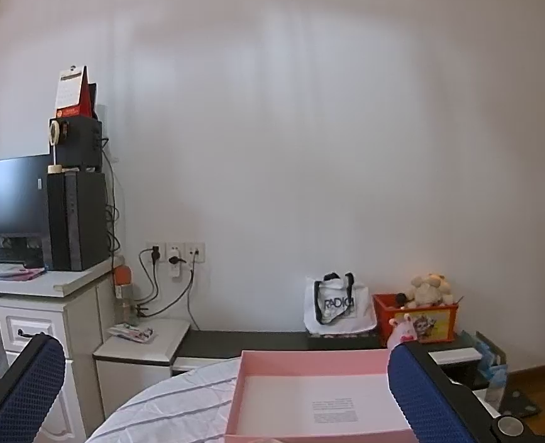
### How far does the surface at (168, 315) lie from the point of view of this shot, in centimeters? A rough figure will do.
206 cm

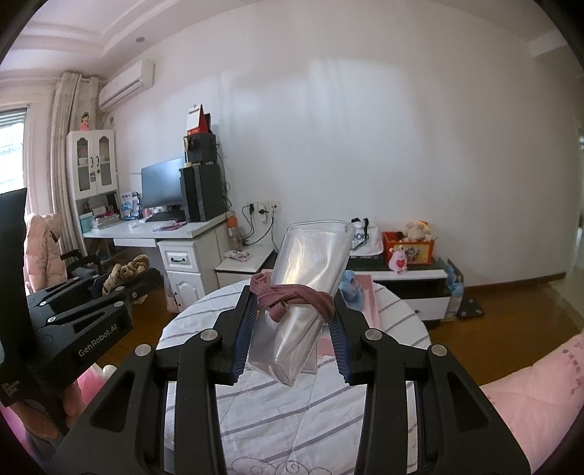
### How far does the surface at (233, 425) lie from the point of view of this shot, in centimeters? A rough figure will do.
22 cm

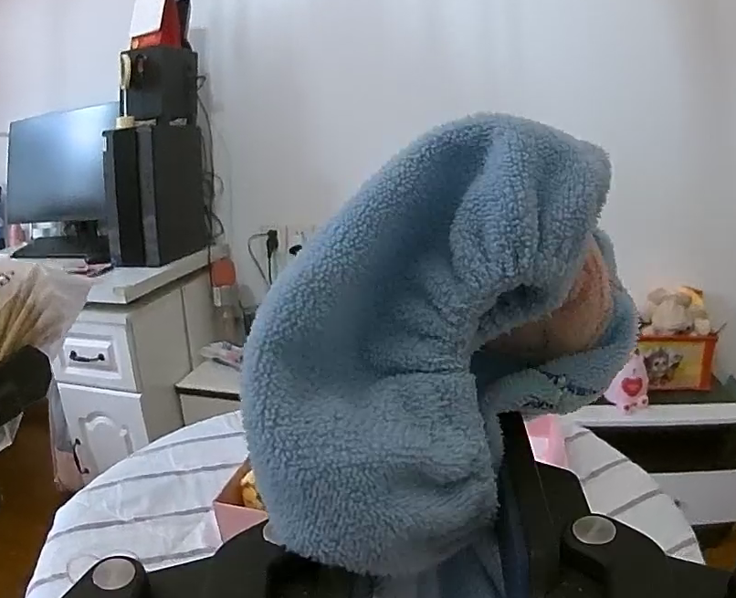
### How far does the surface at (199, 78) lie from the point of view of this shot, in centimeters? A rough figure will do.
191 cm

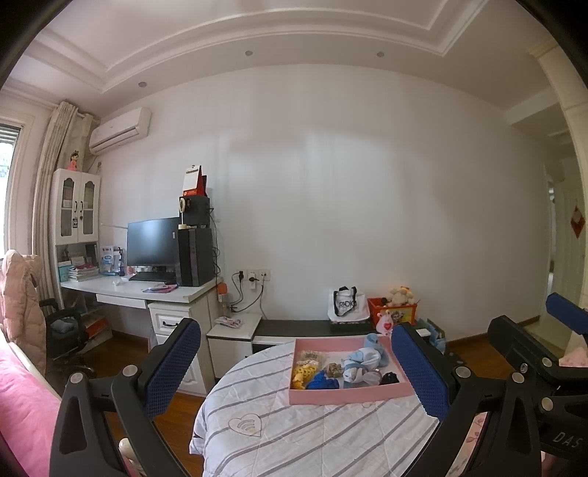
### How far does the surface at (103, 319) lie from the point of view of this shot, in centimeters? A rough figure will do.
210 cm

